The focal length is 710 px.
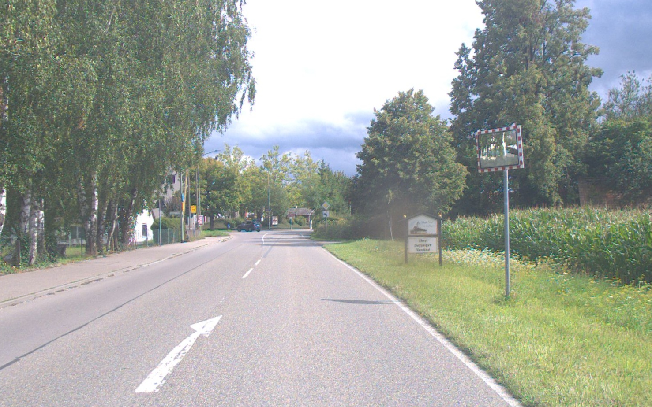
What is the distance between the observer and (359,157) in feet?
167

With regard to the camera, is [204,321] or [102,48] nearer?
[204,321]

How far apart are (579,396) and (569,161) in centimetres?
5588

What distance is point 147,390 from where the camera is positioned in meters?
6.24

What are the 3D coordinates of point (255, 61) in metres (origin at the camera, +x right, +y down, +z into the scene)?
(-3.39, -6.52, 34.23)

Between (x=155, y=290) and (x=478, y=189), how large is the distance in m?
55.0

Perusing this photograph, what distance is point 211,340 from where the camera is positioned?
879 cm

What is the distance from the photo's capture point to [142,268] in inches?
939

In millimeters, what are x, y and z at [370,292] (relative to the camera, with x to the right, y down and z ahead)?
(918, 1746, 14548)

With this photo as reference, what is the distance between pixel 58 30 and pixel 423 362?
10.6 meters

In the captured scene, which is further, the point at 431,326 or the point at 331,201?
the point at 331,201

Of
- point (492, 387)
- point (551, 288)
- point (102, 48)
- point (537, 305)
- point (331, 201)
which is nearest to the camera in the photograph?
point (492, 387)

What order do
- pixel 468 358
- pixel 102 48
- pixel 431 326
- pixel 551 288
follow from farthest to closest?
pixel 102 48
pixel 551 288
pixel 431 326
pixel 468 358

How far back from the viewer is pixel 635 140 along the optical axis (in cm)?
5795

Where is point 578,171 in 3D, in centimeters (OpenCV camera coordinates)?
(2053, -252, 5804)

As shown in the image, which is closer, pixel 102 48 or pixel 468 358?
pixel 468 358

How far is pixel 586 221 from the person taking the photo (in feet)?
74.4

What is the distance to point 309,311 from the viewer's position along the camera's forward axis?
11.5 metres

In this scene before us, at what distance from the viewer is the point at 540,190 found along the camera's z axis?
5712cm

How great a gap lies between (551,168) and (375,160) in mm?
14354

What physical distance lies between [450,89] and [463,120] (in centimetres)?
355

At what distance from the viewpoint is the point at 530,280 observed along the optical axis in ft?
52.4

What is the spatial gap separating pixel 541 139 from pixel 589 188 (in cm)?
757
